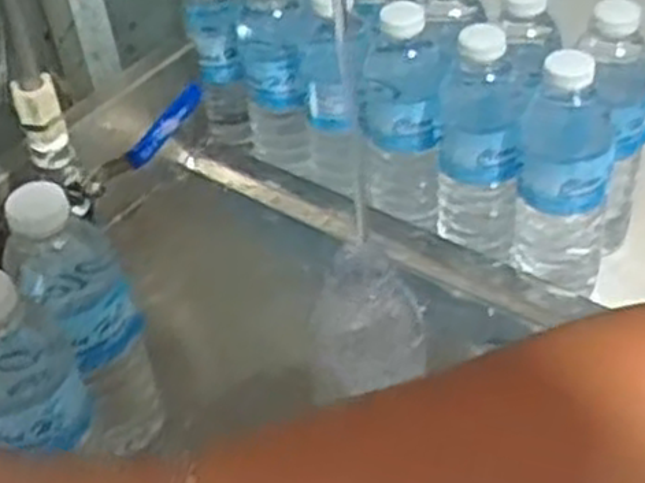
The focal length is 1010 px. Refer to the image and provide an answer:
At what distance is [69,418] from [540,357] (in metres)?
0.257

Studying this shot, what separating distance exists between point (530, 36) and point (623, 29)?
0.074m

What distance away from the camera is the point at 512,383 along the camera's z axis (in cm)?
38.4

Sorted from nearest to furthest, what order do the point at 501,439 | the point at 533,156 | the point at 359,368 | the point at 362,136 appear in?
the point at 501,439
the point at 359,368
the point at 533,156
the point at 362,136

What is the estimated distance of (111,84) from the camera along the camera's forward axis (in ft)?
2.640

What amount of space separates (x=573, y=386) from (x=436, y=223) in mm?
401

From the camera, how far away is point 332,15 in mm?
764

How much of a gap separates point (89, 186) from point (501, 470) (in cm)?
35.2

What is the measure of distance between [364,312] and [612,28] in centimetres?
30.4

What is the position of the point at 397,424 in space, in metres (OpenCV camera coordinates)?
(0.028, 0.069, 0.383)

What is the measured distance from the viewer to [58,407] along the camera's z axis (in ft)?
1.690

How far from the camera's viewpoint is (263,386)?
848mm

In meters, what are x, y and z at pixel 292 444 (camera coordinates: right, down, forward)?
(-0.011, 0.076, 0.379)

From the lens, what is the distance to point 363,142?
2.479 ft

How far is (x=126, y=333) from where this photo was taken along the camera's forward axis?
570 millimetres

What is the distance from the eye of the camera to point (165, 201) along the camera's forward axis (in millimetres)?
803

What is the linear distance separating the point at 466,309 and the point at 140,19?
1.155 ft

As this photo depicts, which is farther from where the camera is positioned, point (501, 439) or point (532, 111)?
point (532, 111)

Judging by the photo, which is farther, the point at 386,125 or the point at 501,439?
the point at 386,125

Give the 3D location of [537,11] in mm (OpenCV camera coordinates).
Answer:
(147, -158, 694)

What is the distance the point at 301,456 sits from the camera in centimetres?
37.8

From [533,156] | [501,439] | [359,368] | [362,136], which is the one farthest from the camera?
[362,136]
